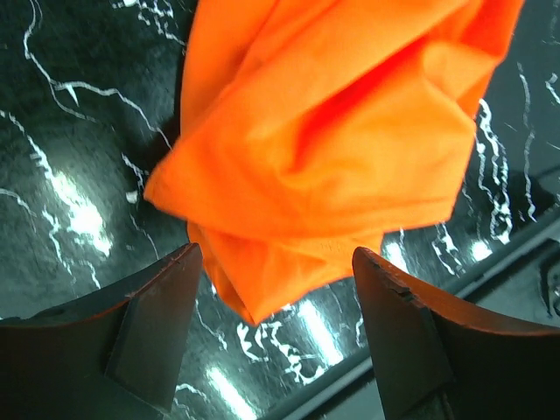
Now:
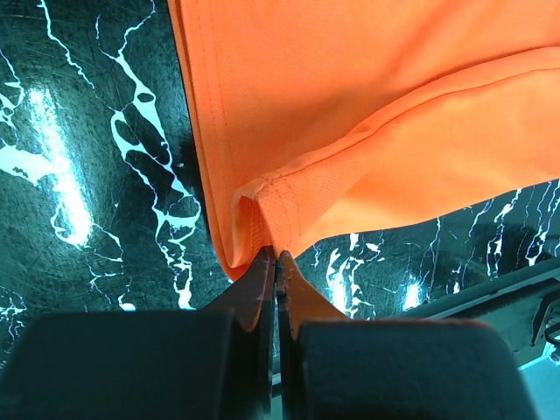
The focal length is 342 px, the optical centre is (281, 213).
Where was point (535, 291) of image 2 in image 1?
[528, 263]
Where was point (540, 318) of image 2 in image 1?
[545, 288]
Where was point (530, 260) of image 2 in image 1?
[501, 237]
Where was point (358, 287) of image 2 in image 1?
[288, 346]
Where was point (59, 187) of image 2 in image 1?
out of view
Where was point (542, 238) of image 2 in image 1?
[505, 211]
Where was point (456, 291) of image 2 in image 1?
hidden
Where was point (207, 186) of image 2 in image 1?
hidden
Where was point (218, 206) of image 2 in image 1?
hidden
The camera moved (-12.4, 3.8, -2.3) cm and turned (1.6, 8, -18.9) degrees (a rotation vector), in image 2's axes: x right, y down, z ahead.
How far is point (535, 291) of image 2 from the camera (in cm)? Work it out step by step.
Match in image 1: (528, 263)
Lens distortion: small
Corrected for the turn = (528, 263) rotated by (-1.6, -8, 18.9) degrees = (436, 333)
Shift in x = 436 - 535 = -99 px
Pixels from centre = 436 - 281 = 155 px
Depth = (focal length × move right - pixels from centre × move ahead) / shift = (342 × (-12.4) - 155 × (-2.3)) / (-99) = (-4240.8 - (-356.5)) / (-99) = -3884.3 / (-99) = 39.2 cm
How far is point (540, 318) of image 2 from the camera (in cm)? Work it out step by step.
Match in image 1: (545, 288)
Lens distortion: small
Corrected for the turn = (545, 288) rotated by (-1.6, -8, 18.9) degrees = (443, 359)
Shift in x = 443 - 540 = -97 px
Pixels from centre = 443 - 281 = 162 px
Depth = (focal length × move right - pixels from centre × move ahead) / shift = (342 × (-12.4) - 162 × (-2.3)) / (-97) = (-4240.8 - (-372.6)) / (-97) = -3868.2 / (-97) = 39.9 cm
